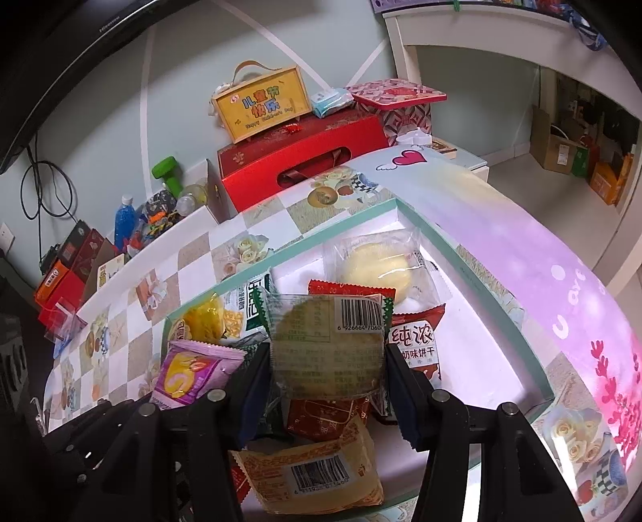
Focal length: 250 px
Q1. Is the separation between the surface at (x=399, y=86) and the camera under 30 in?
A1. Yes.

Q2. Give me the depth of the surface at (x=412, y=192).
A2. 10.9 in.

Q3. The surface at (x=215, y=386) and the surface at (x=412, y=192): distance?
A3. 11.3 in.

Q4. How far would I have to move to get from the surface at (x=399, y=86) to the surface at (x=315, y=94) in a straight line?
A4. 8.2 in.

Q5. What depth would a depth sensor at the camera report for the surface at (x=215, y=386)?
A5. 5.1 in.

